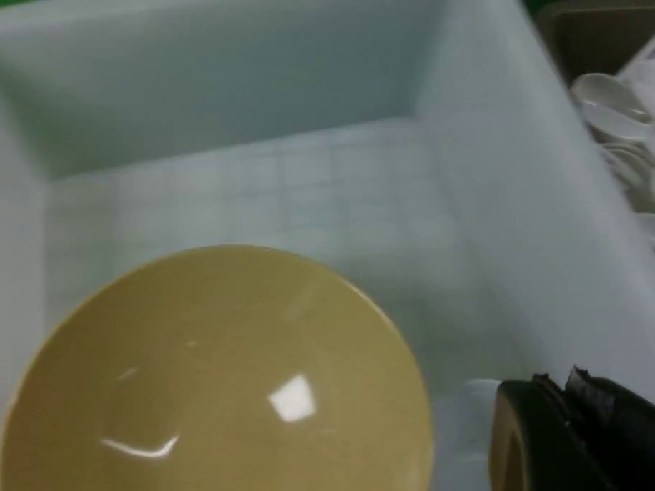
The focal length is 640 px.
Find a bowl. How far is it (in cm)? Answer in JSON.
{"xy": [218, 386], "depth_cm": 41.9}
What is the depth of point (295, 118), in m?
0.592
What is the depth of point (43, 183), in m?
0.551
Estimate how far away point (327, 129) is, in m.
0.607
